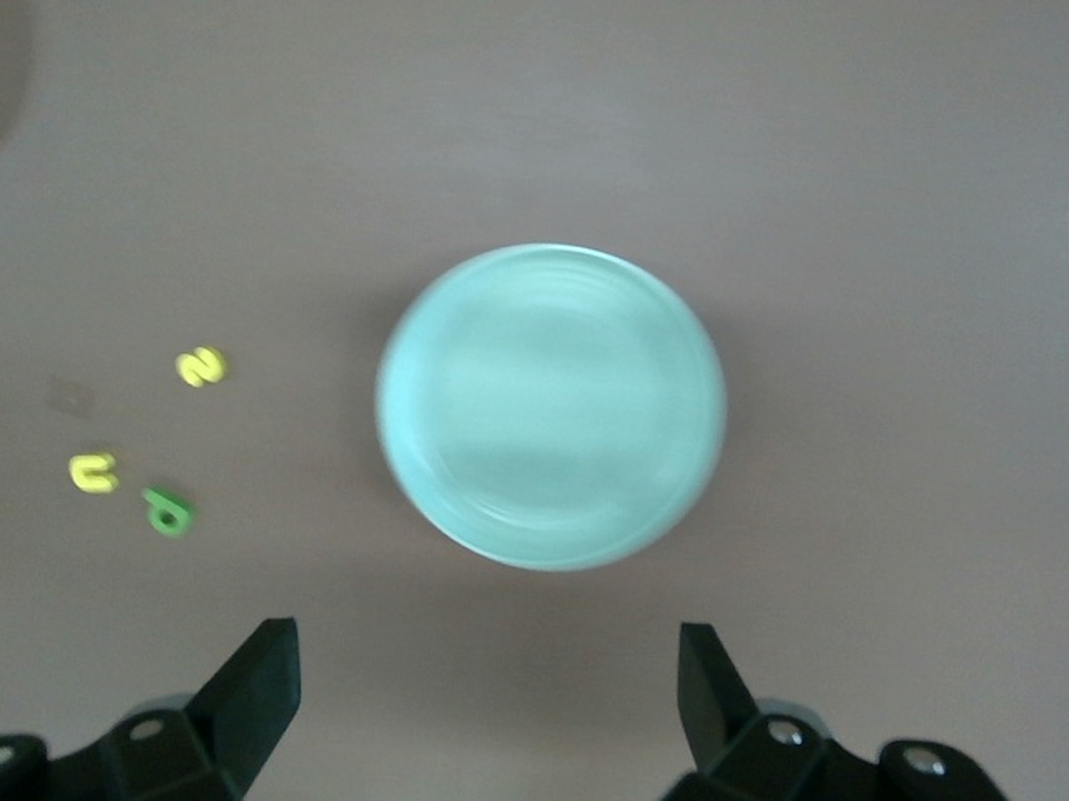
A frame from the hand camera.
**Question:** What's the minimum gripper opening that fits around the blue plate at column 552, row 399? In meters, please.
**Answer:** Somewhere near 0.205m.

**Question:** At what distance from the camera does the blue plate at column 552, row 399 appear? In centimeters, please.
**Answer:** Looks like 40.1cm.

